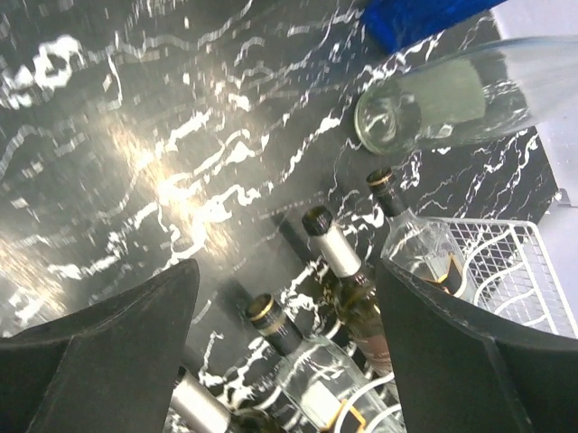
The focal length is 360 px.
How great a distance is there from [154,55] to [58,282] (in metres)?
0.203

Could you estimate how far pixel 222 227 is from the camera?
33.8 cm

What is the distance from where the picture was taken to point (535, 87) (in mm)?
260

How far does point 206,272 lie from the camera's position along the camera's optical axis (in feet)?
1.093

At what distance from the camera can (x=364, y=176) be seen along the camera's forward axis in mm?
418

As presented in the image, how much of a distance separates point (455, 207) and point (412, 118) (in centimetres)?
21.0

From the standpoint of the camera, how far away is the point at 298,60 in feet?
1.202

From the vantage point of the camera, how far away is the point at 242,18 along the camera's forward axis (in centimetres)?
33.5

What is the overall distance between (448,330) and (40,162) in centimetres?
30.0

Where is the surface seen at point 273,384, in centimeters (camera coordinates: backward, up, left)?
(-37.5, -17.5, 1.7)

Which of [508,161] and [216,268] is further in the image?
[508,161]

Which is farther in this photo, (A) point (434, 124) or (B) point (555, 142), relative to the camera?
(B) point (555, 142)

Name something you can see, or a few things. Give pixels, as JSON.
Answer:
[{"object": "wine rack", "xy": [510, 262]}]

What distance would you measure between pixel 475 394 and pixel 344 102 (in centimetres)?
36.9

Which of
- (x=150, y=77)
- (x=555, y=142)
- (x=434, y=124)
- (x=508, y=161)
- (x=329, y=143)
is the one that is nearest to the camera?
(x=150, y=77)

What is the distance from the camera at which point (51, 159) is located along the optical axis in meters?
0.270

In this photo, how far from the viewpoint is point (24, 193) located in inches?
10.34

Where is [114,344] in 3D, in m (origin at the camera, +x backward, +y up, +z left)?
(-0.078, -0.027, 0.039)
